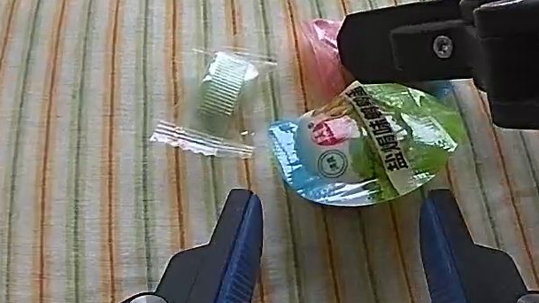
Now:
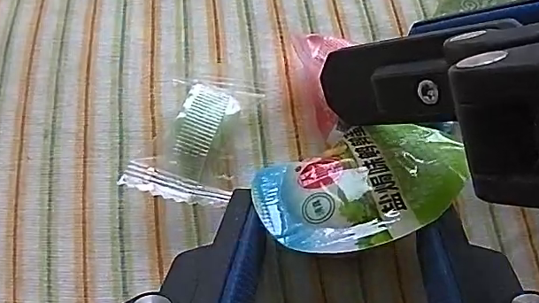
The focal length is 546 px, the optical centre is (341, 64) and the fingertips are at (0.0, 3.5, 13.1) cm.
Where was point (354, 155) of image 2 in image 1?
[360, 115]
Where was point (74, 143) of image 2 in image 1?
[101, 103]
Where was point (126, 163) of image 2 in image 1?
[150, 121]
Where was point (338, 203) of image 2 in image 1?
[349, 159]
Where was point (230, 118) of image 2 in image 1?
[249, 82]
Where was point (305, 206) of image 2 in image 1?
[320, 162]
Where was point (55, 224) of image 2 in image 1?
[82, 175]
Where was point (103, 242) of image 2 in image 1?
[127, 192]
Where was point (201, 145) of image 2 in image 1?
[224, 104]
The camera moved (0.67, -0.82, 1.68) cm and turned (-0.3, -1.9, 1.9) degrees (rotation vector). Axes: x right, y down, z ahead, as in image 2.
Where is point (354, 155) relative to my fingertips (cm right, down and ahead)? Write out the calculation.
Match in image 1: (360, 115)
Lens distortion: small
Corrected for the turn = (360, 115) rotated by (0.3, 1.9, -1.9) degrees = (380, 111)
Shift in y = 111 - 155 = -44 px
Pixels from centre = 111 - 64 = 47 px
Depth = (focal length * move down - pixels from centre * move ahead) / shift = (546 * (-0.82) - 47 * 1.68) / (-44) = (-447.72 - 78.96) / (-44) = -526.68 / (-44) = 12.0 cm
Right of the camera = (x - centre x) * depth / focal length = (354 - 341) * 12.0 / 546 = 0.3 cm
Down from the camera = (y - centre y) * depth / focal length = (155 - 64) * 12.0 / 546 = 2.0 cm
Offset = (right, down, depth) - fingertips = (0.3, 2.0, 12.0) - (0.0, 3.5, 13.1) = (0.3, -1.5, -1.1) cm
Between the fingers? maybe
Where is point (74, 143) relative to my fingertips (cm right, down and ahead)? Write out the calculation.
Match in image 1: (101, 103)
Lens distortion: too large to triangulate
Depth ~ 12.8 cm
Right of the camera ~ -6.9 cm
Down from the camera ~ 2.0 cm
Offset = (right, down, depth) - fingertips = (-6.9, 2.0, 12.8) - (0.0, 3.5, 13.1) = (-6.9, -1.5, -0.3) cm
Between the fingers? no
